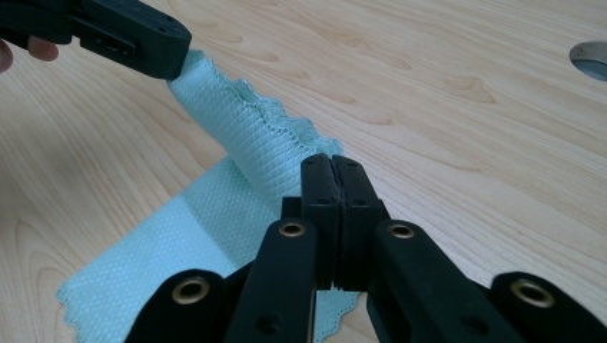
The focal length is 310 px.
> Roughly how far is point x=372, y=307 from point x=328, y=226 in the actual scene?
2.2 centimeters
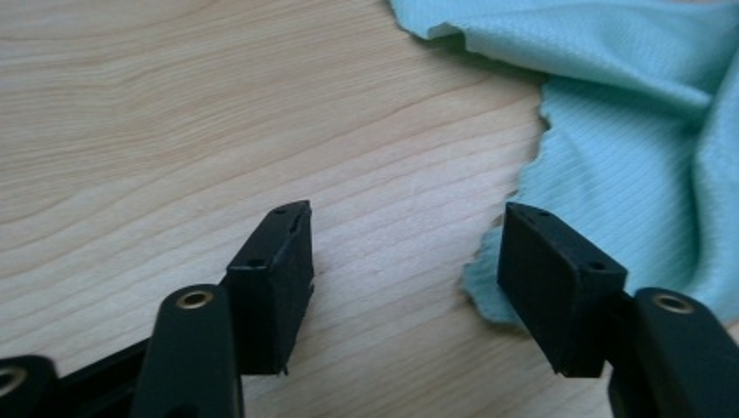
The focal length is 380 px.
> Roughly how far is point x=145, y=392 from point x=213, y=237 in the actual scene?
7.0 centimeters
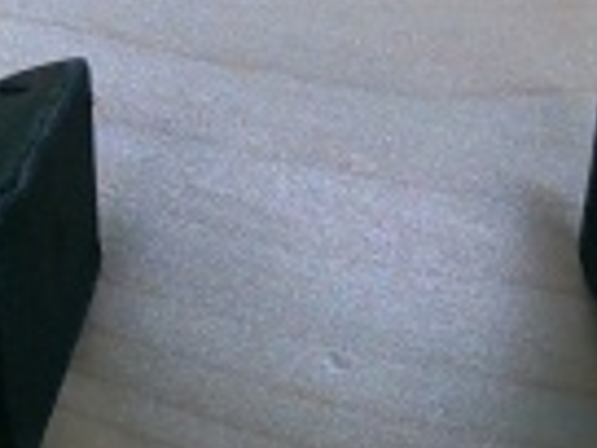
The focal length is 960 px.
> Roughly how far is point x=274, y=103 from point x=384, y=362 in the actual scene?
3.4 centimeters
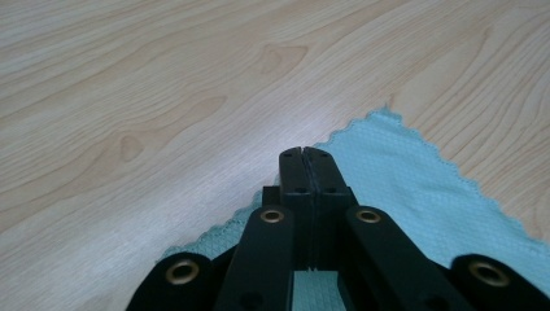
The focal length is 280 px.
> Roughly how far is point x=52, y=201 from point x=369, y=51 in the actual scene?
20.2 centimeters
